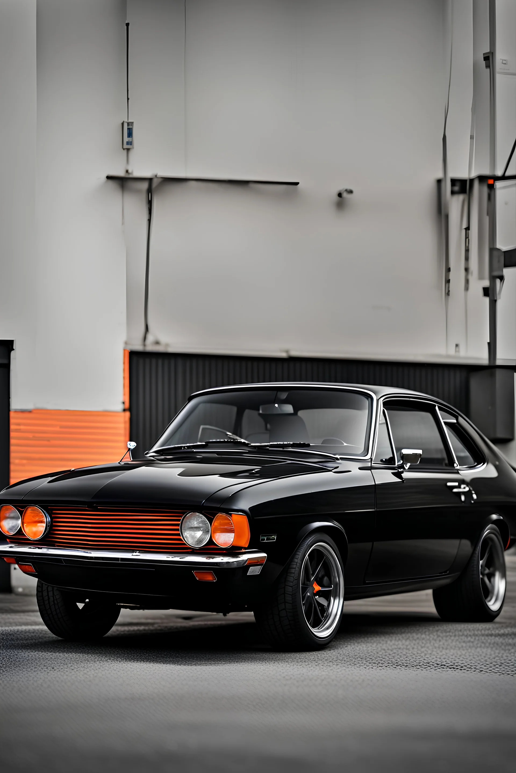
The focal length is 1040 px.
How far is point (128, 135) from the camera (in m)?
12.188
